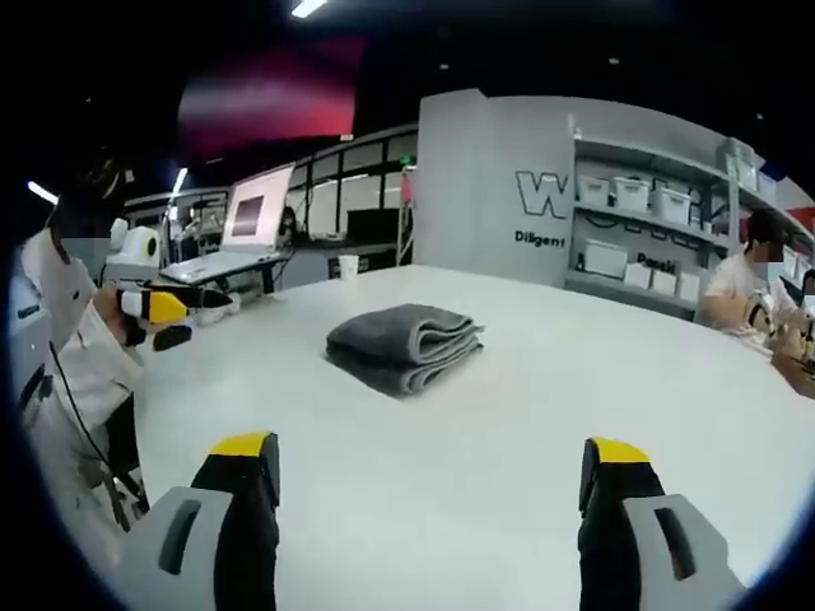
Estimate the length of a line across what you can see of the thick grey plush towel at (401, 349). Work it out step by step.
Physical size ≈ 22.7 cm
Opposite edges: (327, 349), (476, 349)
Apparent size = 476 - 327 = 149 px
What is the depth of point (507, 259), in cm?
267.6
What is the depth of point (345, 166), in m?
3.968
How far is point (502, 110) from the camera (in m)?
2.167
